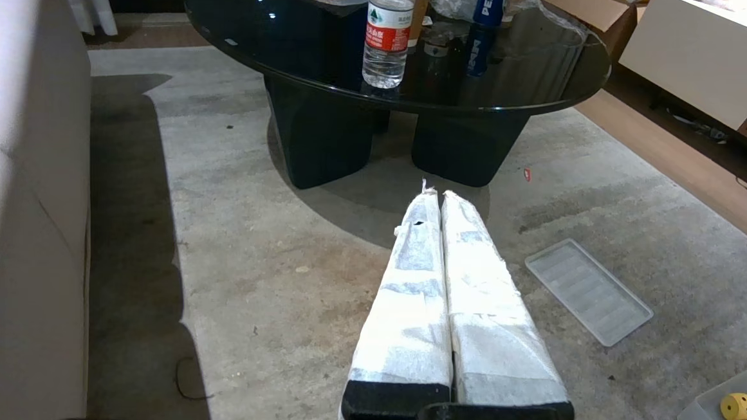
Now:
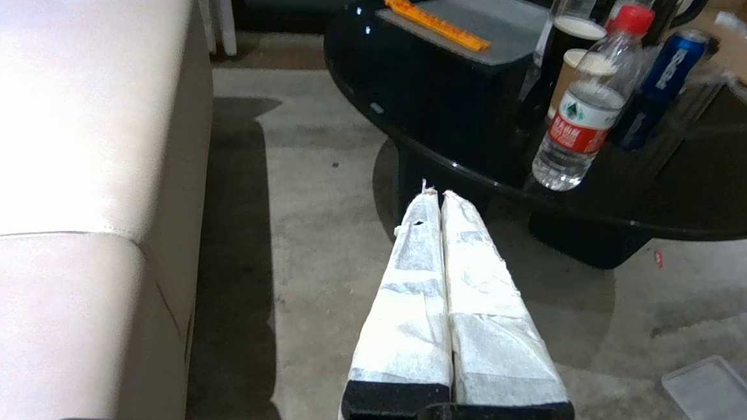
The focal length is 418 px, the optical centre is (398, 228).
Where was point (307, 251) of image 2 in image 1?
[207, 200]
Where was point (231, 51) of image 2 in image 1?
[111, 30]
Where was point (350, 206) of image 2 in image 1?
[246, 160]
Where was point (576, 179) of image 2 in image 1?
[395, 77]
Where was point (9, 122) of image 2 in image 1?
out of view
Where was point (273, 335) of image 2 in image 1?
[178, 271]
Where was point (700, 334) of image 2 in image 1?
[558, 226]
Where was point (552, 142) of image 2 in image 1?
[368, 46]
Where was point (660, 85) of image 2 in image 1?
[485, 13]
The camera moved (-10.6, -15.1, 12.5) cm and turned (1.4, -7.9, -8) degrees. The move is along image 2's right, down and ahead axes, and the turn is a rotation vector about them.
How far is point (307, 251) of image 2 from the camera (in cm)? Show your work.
Match in image 1: (207, 200)
Lens distortion: small
With the camera's turn undone = (207, 200) rotated by (-1.4, 7.9, 8) degrees = (278, 190)
Disparity in y = 190 − 251 = -61 px
Pixels from centre = 190 − 228 = -38 px
Depth = (focal length × move down − pixels from centre × move ahead) / disparity = (418 × (-15.1) − (-38) × 12.5) / (-61) = (-6311.8 − (-475)) / (-61) = -5836.8 / (-61) = 95.7 cm
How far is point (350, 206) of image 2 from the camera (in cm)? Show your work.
Match in image 1: (246, 160)
Lens distortion: small
With the camera's turn undone = (246, 160) rotated by (-1.4, 7.9, 8) degrees = (318, 157)
Disparity in y = 157 − 206 = -49 px
Pixels from centre = 157 − 228 = -71 px
Depth = (focal length × move down − pixels from centre × move ahead) / disparity = (418 × (-15.1) − (-71) × 12.5) / (-49) = (-6311.8 − (-887.5)) / (-49) = -5424.3 / (-49) = 110.7 cm
